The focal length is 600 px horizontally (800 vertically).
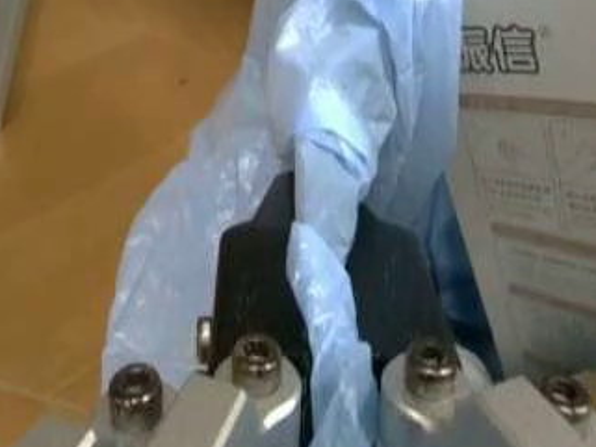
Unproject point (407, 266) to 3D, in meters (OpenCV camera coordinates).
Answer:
(0.020, 0.006, 0.111)

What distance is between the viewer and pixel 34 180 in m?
0.63

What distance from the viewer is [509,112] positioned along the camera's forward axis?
137 millimetres

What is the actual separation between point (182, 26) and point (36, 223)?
0.30 meters

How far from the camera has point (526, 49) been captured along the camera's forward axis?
12.9cm

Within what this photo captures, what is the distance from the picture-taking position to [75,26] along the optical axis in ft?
2.42

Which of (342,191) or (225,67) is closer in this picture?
(342,191)

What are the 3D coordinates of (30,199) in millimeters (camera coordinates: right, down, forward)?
(-288, -19, 625)

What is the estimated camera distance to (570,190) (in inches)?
5.51

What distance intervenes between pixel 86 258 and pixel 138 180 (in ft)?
0.31

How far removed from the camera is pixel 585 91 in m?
0.13

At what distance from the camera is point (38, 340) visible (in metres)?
0.57

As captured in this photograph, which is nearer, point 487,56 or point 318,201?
point 318,201

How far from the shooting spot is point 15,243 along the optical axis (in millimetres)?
599

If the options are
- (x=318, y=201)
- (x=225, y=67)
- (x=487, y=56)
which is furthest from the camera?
(x=225, y=67)

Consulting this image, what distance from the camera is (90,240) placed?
24.72 inches

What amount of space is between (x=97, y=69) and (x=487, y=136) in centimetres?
66.3

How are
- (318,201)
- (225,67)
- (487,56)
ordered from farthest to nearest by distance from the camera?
(225,67), (487,56), (318,201)

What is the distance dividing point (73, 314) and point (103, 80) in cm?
24.0

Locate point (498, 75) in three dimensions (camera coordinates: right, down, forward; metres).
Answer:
(0.044, -0.024, 0.134)
